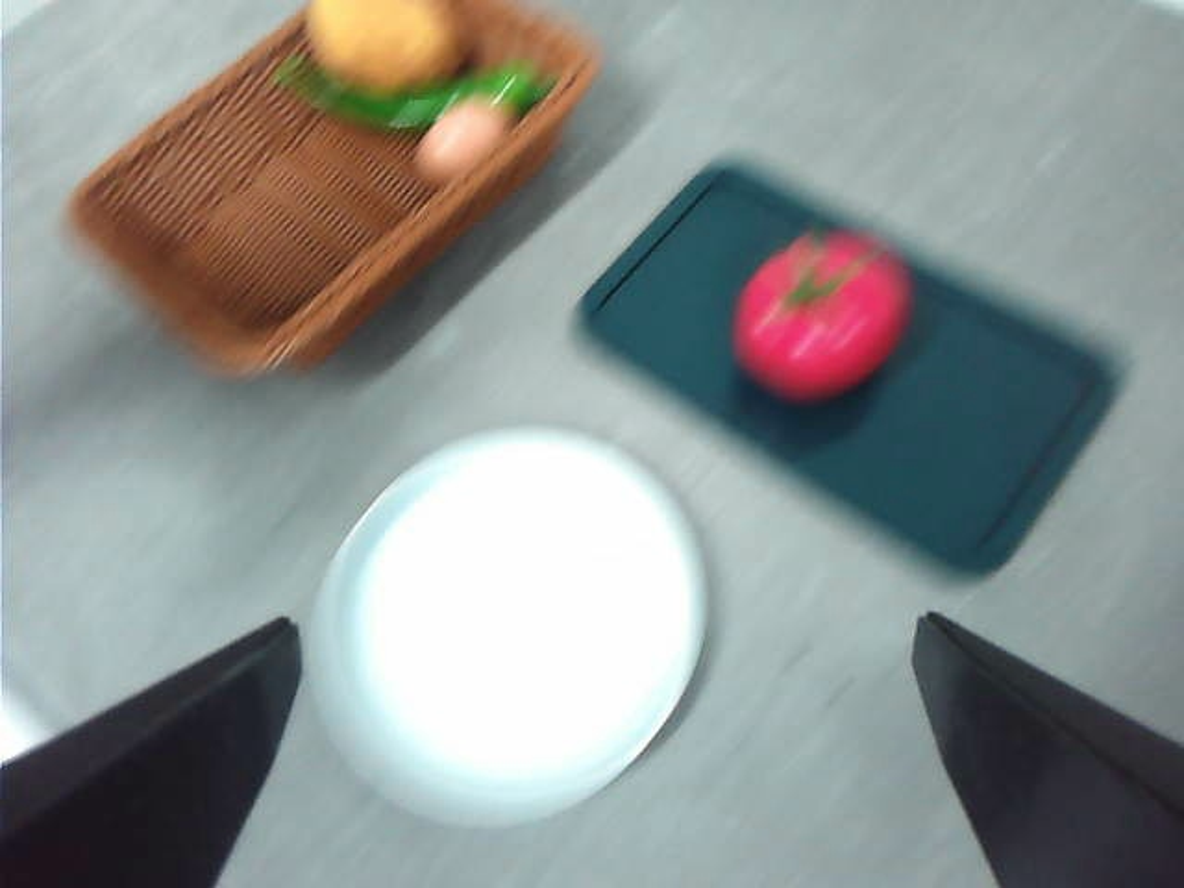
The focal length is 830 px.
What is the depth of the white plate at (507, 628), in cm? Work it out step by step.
Physical size ~ 19.9 cm
Opposite edges: (375, 783), (641, 468)
Size in pixels = sqrt((641 - 375)**2 + (783 - 468)**2) = 412 px
Depth = focal length * physical size / size in pixels = 830 * 19.9 / 412 = 40.1 cm
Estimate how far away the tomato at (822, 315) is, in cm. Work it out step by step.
Physical size ~ 7.7 cm
Opposite edges: (767, 260), (876, 369)
Size in pixels = sqrt((876 - 767)**2 + (369 - 260)**2) = 154 px
Depth = focal length * physical size / size in pixels = 830 * 7.7 / 154 = 41.5 cm
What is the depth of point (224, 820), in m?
0.103
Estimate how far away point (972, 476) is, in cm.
42.5
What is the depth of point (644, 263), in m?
0.499
